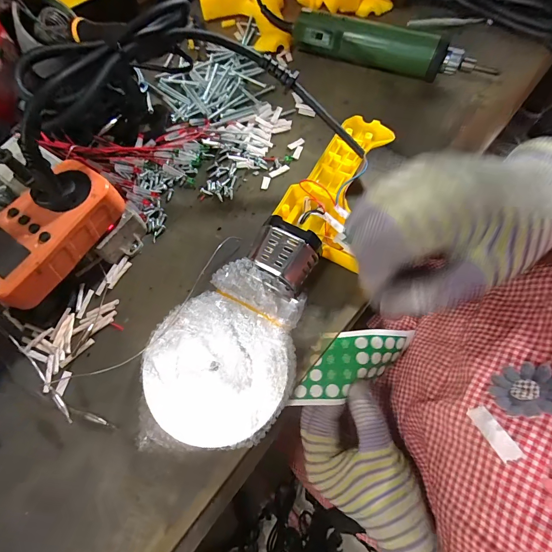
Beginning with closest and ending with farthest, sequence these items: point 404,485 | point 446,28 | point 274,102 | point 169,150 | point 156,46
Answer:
point 404,485
point 156,46
point 169,150
point 274,102
point 446,28

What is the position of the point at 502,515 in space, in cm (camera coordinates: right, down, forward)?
(11.4, 12.1, 14.6)

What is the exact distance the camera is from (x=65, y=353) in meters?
0.267

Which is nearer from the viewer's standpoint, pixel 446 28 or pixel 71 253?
pixel 71 253

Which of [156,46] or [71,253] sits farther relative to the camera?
[156,46]

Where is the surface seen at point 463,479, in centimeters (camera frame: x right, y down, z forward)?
(10.7, 11.8, 16.9)

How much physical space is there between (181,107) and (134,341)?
287mm

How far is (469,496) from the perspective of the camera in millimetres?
162

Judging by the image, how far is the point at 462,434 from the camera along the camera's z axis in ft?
0.589

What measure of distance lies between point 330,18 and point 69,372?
47.8 cm

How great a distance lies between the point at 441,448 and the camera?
0.621 ft

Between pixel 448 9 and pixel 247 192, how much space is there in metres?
0.393

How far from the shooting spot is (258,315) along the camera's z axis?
0.250 m

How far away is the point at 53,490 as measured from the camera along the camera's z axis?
0.732 ft

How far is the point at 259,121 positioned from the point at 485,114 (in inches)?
10.39

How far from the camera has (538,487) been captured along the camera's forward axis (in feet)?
0.467

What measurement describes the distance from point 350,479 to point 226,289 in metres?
0.178

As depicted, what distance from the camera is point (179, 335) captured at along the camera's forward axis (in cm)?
25.1

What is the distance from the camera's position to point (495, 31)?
431mm

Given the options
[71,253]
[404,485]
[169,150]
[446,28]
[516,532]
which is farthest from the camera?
[446,28]

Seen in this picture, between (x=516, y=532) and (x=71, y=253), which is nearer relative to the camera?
(x=516, y=532)

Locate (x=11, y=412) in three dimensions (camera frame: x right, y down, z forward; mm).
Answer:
(-224, 117, 248)

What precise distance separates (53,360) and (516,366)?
1.161 feet
